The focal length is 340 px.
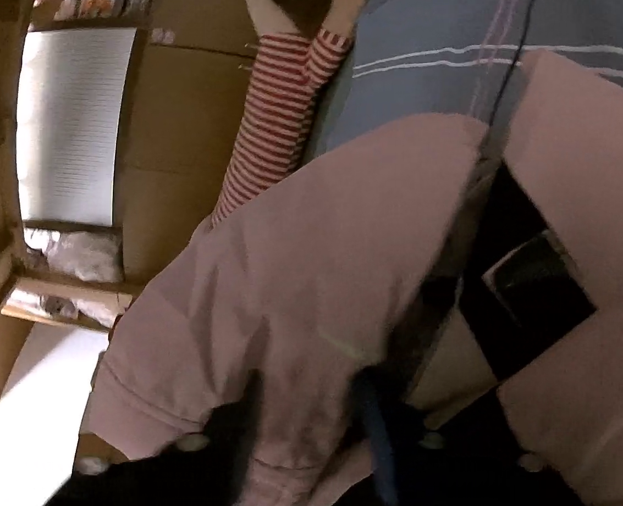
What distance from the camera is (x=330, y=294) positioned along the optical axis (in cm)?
12.6

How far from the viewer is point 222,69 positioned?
83.9 centimetres

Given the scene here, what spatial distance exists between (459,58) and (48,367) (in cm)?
274.7

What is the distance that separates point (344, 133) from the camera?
46.5 cm

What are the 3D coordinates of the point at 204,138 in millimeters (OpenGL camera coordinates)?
(-312, 344, -938)

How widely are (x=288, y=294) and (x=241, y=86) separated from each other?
91.2 centimetres

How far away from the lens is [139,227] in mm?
1048

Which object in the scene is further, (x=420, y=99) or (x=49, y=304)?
(x=49, y=304)

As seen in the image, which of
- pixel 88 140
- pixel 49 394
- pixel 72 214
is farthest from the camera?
pixel 49 394

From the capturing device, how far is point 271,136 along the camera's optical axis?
655 mm

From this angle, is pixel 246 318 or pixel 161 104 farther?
pixel 161 104

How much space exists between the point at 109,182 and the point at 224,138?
0.454 metres

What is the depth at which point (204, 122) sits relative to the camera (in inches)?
35.92

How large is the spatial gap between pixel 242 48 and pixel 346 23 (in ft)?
1.525

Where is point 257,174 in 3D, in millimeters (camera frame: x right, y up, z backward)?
(-112, 165, -695)

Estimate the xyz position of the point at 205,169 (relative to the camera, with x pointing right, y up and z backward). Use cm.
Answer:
(-32.0, 26.1, -98.9)

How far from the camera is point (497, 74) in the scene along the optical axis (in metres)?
0.187

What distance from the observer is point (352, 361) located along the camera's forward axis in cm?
12.1

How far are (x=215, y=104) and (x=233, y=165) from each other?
29.1cm

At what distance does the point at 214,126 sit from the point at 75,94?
0.520 m

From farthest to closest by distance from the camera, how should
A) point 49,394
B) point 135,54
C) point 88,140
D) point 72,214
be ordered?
point 49,394 → point 72,214 → point 88,140 → point 135,54

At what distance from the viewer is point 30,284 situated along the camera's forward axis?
97.8 cm
